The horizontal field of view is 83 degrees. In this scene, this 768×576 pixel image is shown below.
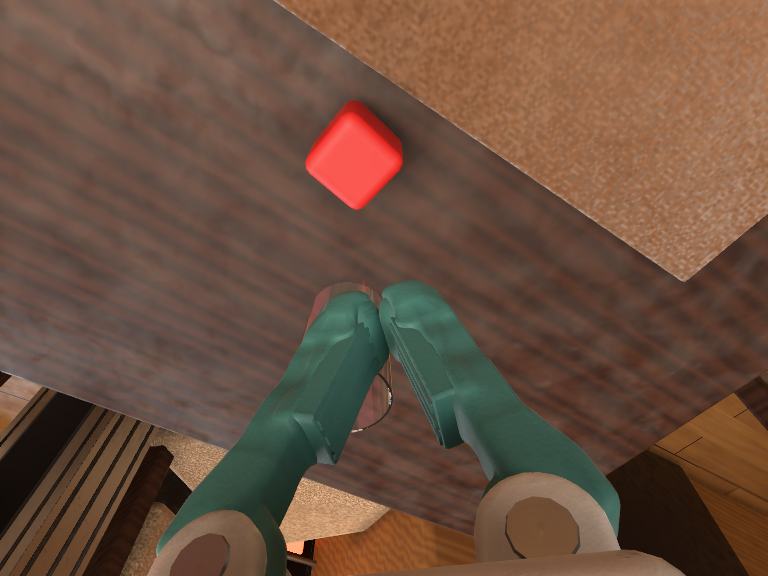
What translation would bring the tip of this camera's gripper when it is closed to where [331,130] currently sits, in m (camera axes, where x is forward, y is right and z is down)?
(0.147, -0.033, -0.105)

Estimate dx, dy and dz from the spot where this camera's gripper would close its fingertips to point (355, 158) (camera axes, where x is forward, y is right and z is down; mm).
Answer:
(153, -18, -89)

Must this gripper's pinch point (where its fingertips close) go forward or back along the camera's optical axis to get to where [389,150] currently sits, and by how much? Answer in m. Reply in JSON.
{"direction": "forward", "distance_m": 0.152}

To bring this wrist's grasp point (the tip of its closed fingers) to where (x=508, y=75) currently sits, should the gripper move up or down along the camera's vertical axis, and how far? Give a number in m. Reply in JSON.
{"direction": "up", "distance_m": 0.147}

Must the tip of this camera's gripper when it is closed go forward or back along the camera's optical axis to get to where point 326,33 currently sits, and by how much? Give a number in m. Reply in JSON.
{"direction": "forward", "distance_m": 0.151}

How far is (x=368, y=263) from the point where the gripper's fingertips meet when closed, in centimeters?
25.5

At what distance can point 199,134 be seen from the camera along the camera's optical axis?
1.038 ft

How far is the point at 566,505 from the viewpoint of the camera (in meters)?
0.060

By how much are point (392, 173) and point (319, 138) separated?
56mm

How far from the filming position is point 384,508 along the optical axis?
1.078 meters

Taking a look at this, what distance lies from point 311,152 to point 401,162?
0.058m

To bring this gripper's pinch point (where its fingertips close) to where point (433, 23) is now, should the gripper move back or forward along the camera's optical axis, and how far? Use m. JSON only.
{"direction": "forward", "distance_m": 0.148}

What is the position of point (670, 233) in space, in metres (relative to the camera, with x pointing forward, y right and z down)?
(0.350, 0.229, -0.044)

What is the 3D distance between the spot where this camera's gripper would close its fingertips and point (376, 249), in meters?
0.249

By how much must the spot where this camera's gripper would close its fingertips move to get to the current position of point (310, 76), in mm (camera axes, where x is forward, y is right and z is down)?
(172, -50, -150)

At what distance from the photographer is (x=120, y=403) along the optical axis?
18.71 inches

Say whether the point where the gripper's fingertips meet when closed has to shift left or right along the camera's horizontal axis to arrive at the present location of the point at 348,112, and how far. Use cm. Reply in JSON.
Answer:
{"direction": "left", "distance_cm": 2.2}

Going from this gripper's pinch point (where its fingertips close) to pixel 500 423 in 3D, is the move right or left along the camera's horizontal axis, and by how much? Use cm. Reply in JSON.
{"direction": "right", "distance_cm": 2.0}

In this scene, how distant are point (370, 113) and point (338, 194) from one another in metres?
0.059

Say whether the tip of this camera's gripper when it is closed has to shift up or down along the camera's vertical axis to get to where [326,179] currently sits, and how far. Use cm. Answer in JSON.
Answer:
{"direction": "up", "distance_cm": 7.8}
